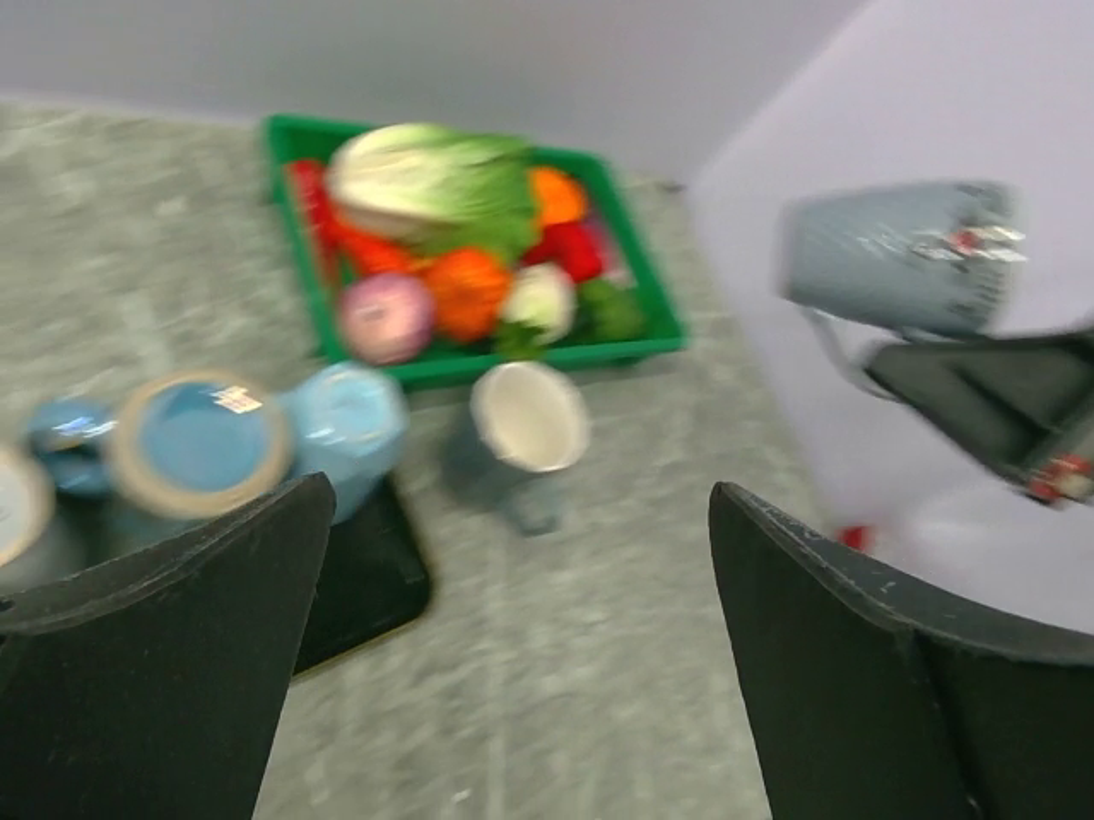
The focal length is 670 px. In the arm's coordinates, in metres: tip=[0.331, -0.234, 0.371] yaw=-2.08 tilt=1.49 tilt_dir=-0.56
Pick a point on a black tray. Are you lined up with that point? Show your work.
Black tray: at (373, 588)
Where the gripper would land if lowered straight down: (232, 721)
Gap right in the picture: about 0.070 m
Gap up in the picture: about 0.093 m
Picture right, in the arm's axes = (cos(yaw), sin(yaw)) = (cos(-2.08), sin(-2.08)) = (-0.487, -0.873)
Picture up, in the arm's axes = (-sin(yaw), cos(yaw)) = (0.873, -0.487)
Move = gap right * picture right + gap up * picture up = 0.070 * (-0.487, -0.873) + 0.093 * (0.873, -0.487) = (0.047, -0.106) m
Target = tip + move = (0.331, -0.234) + (0.047, -0.106) = (0.378, -0.340) m
Distance to move = sqrt(0.047^2 + (-0.106)^2) = 0.116 m
Lined up (within 0.02 m)? 0.116 >= 0.02, so no
